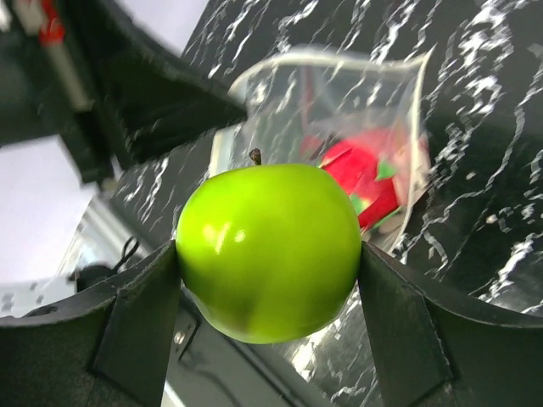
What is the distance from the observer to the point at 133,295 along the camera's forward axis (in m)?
0.091

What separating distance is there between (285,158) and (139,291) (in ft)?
1.260

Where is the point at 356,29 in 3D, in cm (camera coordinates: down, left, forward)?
(-24.3, -11.2, 45.0)

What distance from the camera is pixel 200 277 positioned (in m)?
0.119

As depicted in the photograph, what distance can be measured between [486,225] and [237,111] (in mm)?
273

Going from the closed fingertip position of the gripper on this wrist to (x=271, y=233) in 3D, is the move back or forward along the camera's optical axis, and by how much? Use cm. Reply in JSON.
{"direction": "back", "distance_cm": 3.8}

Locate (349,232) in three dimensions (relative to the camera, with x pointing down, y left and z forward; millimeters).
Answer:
(10, -28, 123)

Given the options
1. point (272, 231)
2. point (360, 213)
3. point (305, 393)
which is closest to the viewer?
point (272, 231)

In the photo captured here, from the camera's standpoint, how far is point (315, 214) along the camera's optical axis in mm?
116

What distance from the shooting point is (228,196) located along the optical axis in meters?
0.118

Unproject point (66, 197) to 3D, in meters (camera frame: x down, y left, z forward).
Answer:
(-0.020, 0.427, 0.675)

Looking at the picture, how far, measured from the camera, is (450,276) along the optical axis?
0.334m

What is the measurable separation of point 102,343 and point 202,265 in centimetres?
4.6

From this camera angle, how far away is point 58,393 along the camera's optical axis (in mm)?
63

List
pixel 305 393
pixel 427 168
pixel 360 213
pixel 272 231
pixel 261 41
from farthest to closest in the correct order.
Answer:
pixel 261 41
pixel 305 393
pixel 427 168
pixel 360 213
pixel 272 231

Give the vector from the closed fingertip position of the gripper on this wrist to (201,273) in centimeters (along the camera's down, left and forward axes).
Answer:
(0.4, 2.4, -3.1)

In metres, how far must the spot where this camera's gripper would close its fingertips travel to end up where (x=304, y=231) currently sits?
0.039

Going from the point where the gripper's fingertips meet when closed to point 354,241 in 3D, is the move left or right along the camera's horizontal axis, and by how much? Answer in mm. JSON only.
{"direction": "right", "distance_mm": 32}

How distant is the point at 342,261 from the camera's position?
0.120 metres

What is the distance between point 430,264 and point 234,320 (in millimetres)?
287

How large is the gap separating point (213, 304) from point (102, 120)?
0.106m

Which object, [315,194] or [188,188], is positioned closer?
[315,194]

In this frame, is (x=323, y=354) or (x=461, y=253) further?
(x=323, y=354)

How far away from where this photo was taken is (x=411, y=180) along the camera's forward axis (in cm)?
29.9

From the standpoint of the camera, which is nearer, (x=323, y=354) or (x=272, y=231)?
(x=272, y=231)

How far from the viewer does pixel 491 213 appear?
0.326m

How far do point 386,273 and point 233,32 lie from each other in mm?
588
